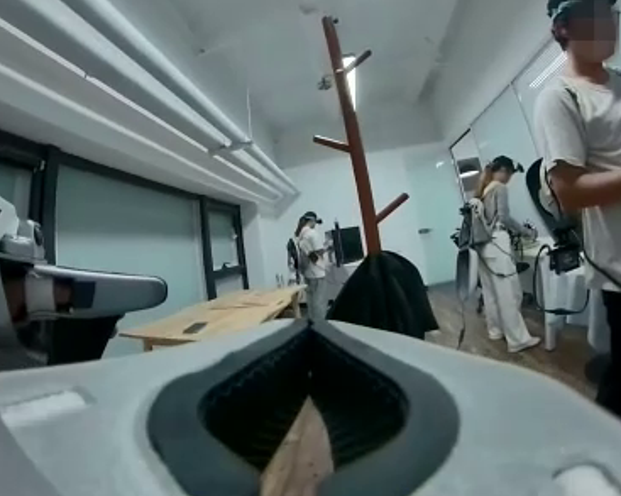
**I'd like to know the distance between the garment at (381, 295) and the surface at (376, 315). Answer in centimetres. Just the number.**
4

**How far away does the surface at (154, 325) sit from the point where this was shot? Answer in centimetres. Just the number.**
144

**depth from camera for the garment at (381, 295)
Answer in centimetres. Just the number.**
47

